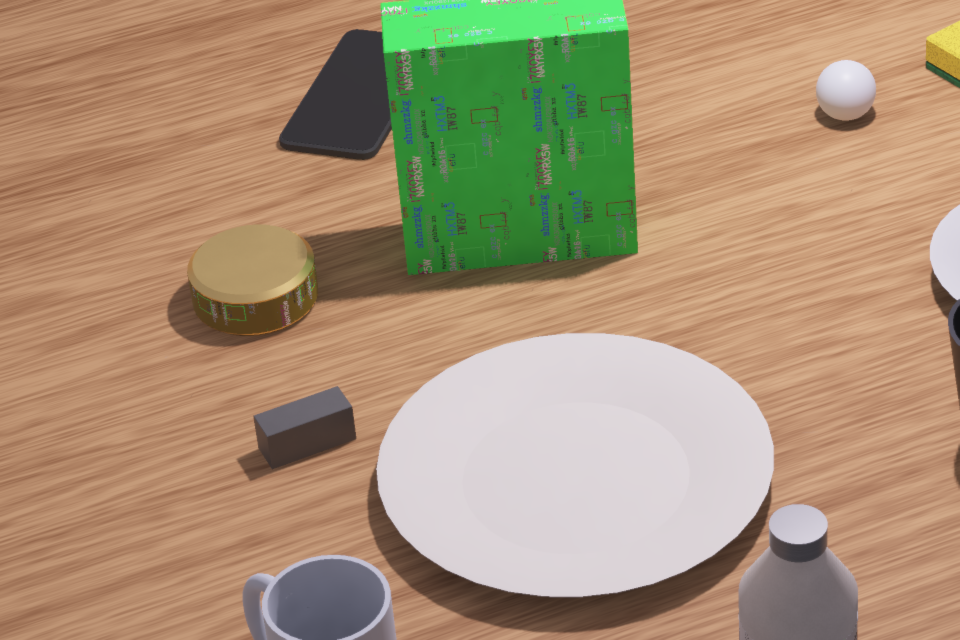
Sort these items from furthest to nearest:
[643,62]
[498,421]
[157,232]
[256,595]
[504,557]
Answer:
[643,62] → [157,232] → [498,421] → [504,557] → [256,595]

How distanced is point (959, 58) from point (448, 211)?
0.409 m

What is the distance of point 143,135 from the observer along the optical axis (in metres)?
2.023

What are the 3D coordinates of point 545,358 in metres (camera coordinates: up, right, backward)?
(-0.025, 0.042, -1.765)

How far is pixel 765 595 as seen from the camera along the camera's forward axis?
1430 mm

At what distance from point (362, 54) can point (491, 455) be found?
47.0 cm

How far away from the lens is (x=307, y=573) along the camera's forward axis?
1.507 metres

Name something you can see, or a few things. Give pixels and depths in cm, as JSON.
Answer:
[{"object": "can", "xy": [253, 280], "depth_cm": 181.8}, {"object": "bottle", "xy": [798, 584], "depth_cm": 142.1}]

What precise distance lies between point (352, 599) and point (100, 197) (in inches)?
21.43

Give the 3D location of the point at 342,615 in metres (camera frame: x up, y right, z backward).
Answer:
(-0.164, -0.076, -1.530)

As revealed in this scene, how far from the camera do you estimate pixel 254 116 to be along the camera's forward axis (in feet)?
6.669

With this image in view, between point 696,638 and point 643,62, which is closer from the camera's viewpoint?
point 696,638

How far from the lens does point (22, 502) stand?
1.714m

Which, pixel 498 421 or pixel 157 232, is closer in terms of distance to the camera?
pixel 498 421

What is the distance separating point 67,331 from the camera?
1.846 meters

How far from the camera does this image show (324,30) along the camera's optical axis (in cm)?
211.9

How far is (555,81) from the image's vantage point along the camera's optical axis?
1778 millimetres

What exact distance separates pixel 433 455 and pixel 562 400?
0.097m
